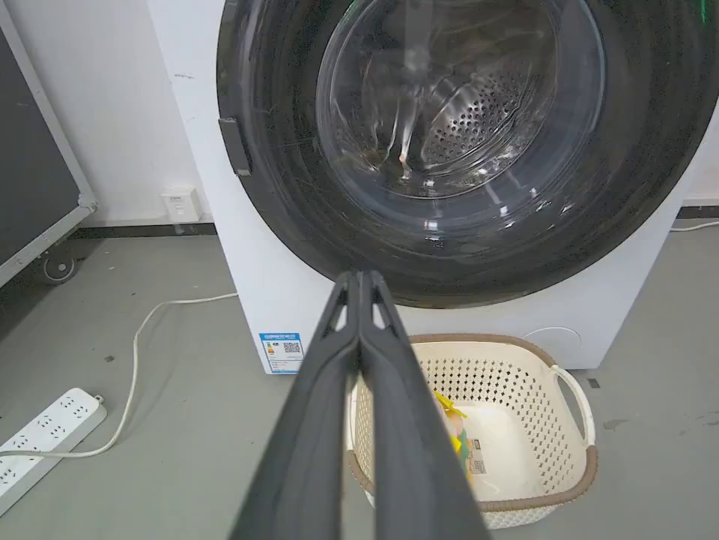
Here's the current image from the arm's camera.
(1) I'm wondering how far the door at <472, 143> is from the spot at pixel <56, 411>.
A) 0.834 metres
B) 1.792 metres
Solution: A)
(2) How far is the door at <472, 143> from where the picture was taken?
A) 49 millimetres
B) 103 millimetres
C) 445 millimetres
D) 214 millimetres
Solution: C)
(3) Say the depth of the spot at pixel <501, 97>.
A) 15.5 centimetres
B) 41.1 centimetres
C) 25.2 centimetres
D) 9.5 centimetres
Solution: B)
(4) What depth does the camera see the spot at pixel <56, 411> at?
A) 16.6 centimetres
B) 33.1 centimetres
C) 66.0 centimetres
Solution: C)
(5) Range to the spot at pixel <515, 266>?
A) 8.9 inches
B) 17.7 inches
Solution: B)
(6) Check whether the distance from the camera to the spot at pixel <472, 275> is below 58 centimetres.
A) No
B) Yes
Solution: B)
